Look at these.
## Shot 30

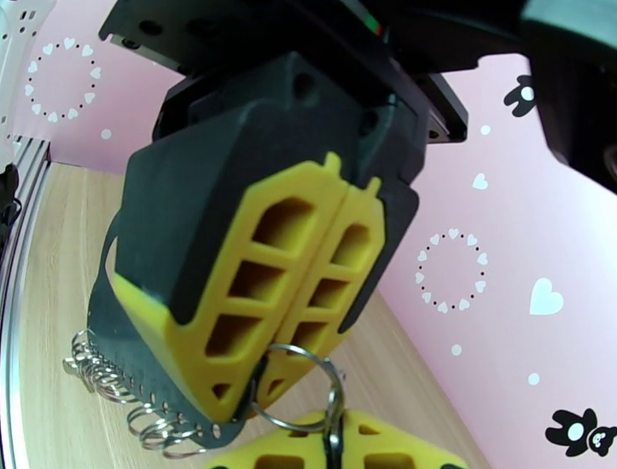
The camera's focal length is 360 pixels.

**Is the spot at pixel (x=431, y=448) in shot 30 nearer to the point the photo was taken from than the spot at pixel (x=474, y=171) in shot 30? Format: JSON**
{"result": true}

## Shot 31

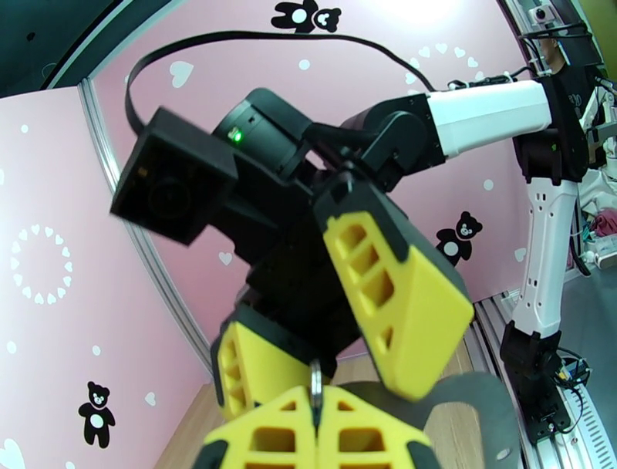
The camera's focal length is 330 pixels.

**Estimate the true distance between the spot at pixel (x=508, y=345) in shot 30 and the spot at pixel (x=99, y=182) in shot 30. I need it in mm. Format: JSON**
{"result_mm": 803}

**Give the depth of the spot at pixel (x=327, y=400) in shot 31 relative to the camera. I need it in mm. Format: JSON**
{"result_mm": 80}

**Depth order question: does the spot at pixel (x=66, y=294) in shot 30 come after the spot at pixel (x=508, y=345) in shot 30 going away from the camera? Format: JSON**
{"result": false}

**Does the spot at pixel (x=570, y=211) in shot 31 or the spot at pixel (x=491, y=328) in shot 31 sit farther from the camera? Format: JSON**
{"result": "spot at pixel (x=491, y=328) in shot 31"}

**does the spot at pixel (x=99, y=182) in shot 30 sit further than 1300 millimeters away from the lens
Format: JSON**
{"result": false}

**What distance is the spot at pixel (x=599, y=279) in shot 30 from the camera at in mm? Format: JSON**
{"result_mm": 443}

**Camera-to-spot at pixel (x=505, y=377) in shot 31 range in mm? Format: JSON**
{"result_mm": 448}

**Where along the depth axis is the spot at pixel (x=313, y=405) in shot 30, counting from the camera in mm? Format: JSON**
{"result_mm": 454}

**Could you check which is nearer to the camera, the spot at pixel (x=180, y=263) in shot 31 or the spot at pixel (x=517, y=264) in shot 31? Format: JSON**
{"result": "spot at pixel (x=517, y=264) in shot 31"}

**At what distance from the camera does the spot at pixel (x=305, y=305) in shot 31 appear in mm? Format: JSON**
{"result_mm": 154}

